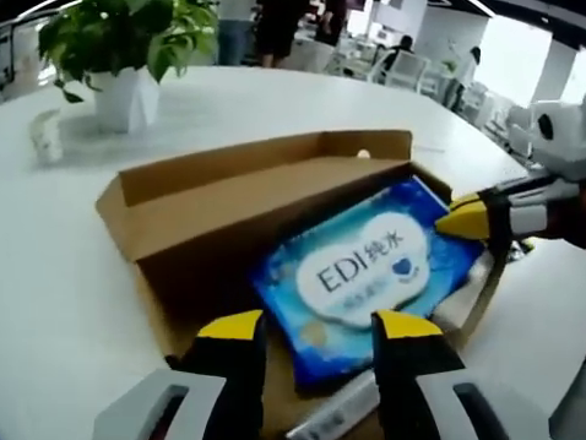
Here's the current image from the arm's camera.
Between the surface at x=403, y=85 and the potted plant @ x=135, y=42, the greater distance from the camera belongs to the surface at x=403, y=85.
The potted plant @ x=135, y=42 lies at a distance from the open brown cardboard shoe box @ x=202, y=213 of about 13.0 inches.
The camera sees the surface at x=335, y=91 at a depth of 30.3 inches.
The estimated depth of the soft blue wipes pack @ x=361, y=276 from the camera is 7.1 inches.
